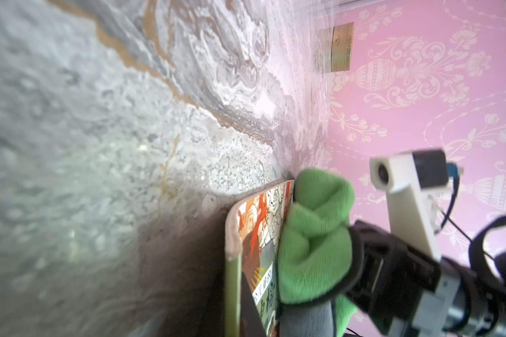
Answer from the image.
Query: How far forward, along the gripper's axis, is the green cloth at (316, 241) from the tips of the jaws?
a: 0.04 m
b: 0.02 m
c: 0.06 m
d: 0.01 m
Result: c
Query: fingers to the illustrated cover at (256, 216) how far
a: 0.04 m
b: 0.06 m
Result: a
Query: Where is the green cloth left-right relative to the gripper fingers, and how far?
a: 0.07 m to the left
b: 0.07 m to the right
Result: b
